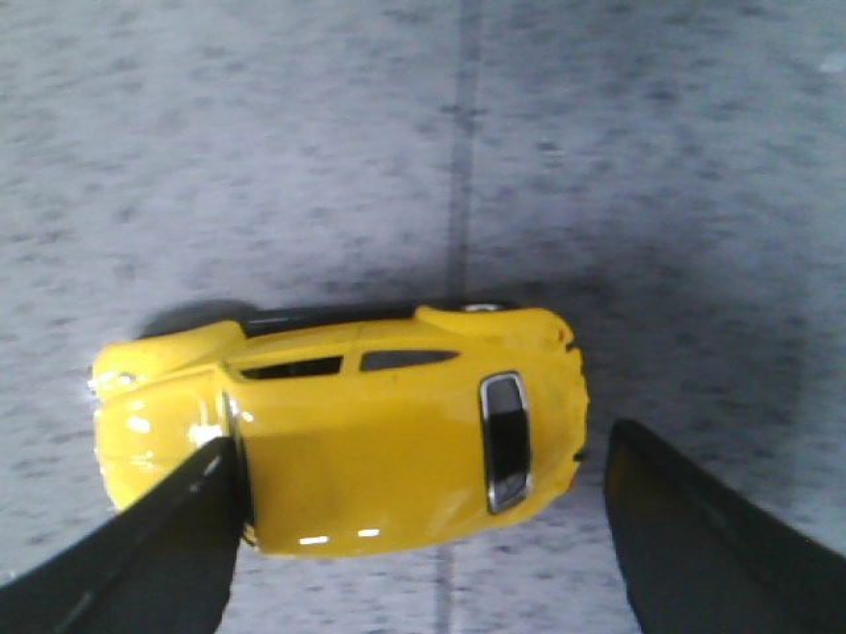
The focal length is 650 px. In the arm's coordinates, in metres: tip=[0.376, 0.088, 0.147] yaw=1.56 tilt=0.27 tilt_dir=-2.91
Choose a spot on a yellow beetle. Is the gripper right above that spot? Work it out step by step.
Yellow beetle: pixel (415, 425)
Where the gripper would land: (435, 480)
Offset right in the image ~ -0.002 m
Offset up in the image ~ 0.012 m
Image right, in the arm's axes = (cos(yaw), sin(yaw)) = (cos(1.56), sin(1.56)) = (0.011, 1.000)
Image up, in the arm's axes = (-sin(yaw), cos(yaw)) = (-1.000, 0.011)
Move = offset right * image right + offset up * image up = -0.002 * (0.011, 1.000) + 0.012 * (-1.000, 0.011) = (-0.012, -0.002) m
New position = tip + move = (0.376, 0.088) + (-0.012, -0.002) = (0.364, 0.086) m
Length of the move = sqrt((-0.012)**2 + (-0.002)**2) = 0.012 m
Lined up (within 0.02 m)? 0.012 < 0.02, so yes
